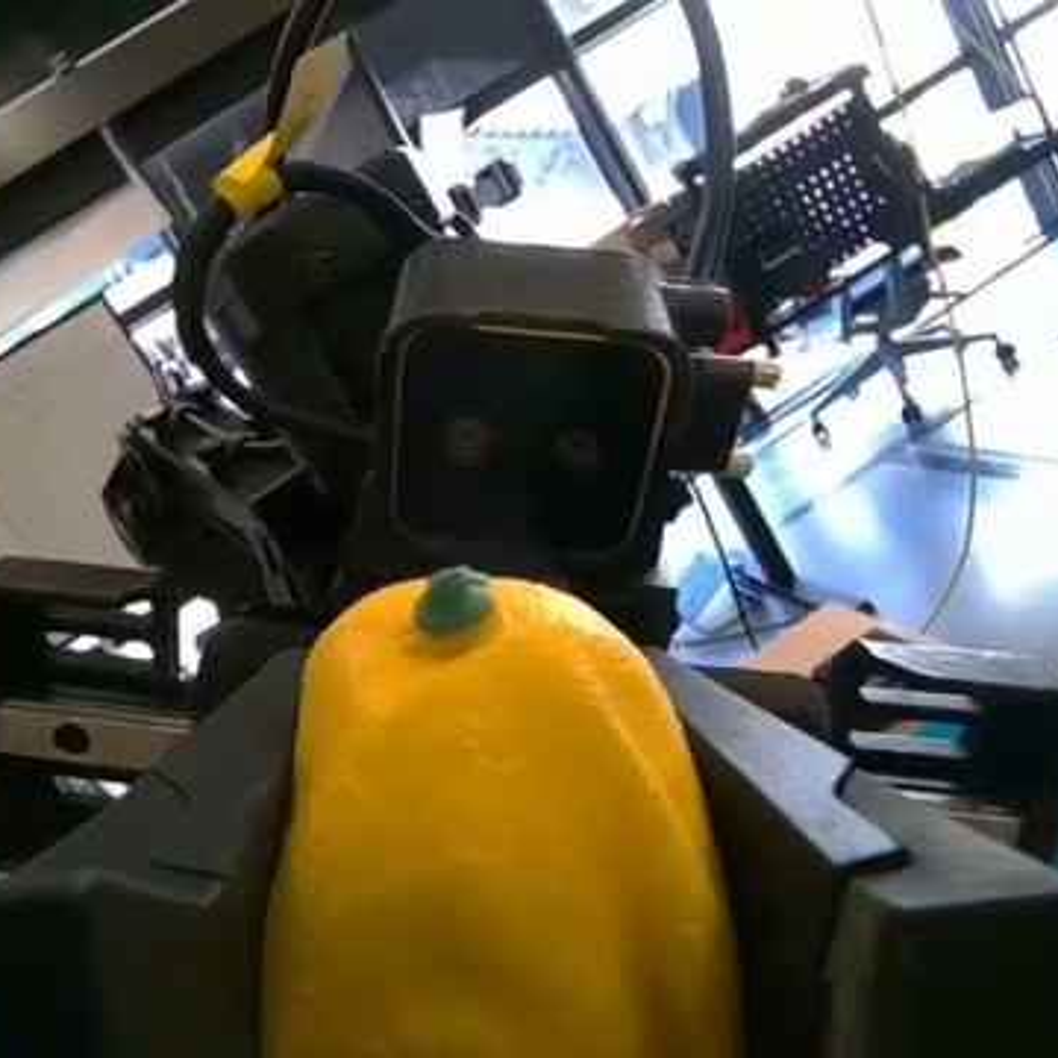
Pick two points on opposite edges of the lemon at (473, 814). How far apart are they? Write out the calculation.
Actual span: about 3.2 cm
Endpoints: (292, 814), (703, 814)
Apparent span = 703 - 292 = 411 px
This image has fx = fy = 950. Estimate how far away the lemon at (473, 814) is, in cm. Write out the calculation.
Depth = focal length * actual span / apparent span = 950 * 3.2 / 411 = 7.4 cm
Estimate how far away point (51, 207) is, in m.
3.526
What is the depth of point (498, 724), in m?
0.074
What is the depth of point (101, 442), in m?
3.144
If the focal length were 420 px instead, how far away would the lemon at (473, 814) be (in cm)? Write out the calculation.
Depth = focal length * actual span / apparent span = 420 * 3.2 / 411 = 3.3 cm
